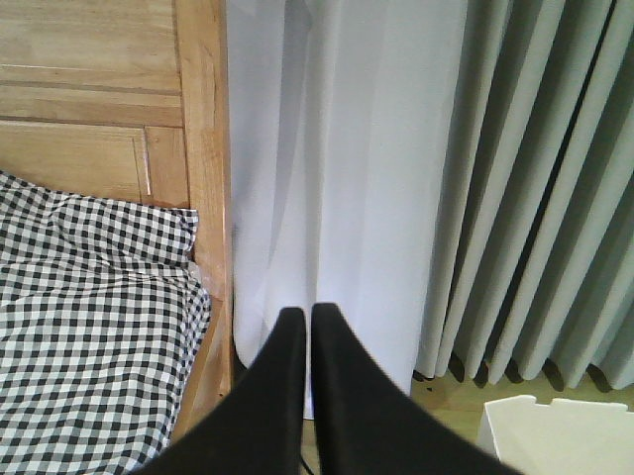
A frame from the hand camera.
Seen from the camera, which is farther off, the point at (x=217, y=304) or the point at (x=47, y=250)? point at (x=217, y=304)
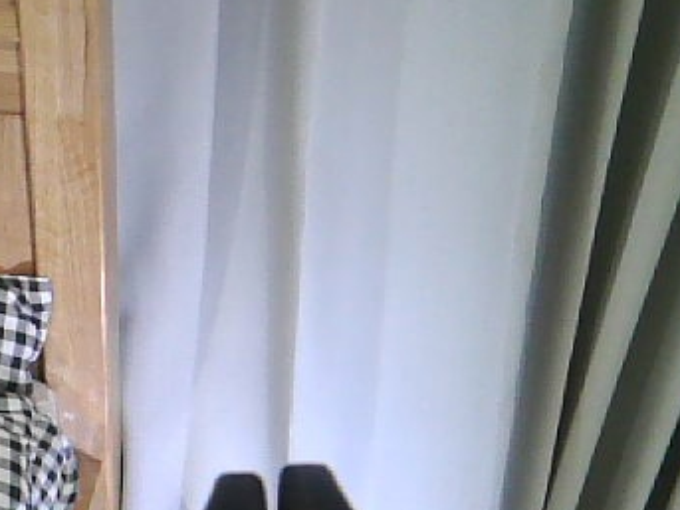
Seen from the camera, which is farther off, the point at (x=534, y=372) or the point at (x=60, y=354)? point at (x=534, y=372)
